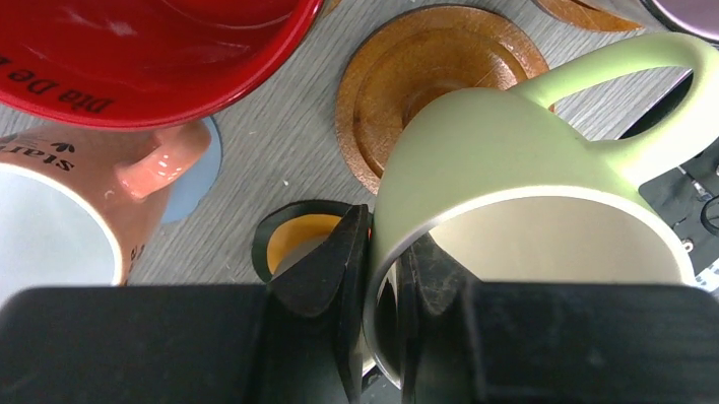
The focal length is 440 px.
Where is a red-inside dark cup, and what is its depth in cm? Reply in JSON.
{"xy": [160, 8], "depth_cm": 16.5}
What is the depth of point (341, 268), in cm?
8.9
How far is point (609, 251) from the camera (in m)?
0.133
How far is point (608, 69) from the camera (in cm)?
12.7
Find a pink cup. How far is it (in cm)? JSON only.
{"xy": [39, 221], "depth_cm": 14.8}
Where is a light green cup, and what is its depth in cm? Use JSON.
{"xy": [526, 171], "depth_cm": 9.8}
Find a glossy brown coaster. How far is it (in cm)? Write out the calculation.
Position in the image: (414, 69)
Endpoints: (337, 138), (506, 18)
Span in pixels = √((506 - 337)² + (138 - 18)²) = 207 px
Real span ≈ 9.8 cm
Depth = focal length × real span / span in pixels = 440 × 9.8 / 207 = 20.8 cm
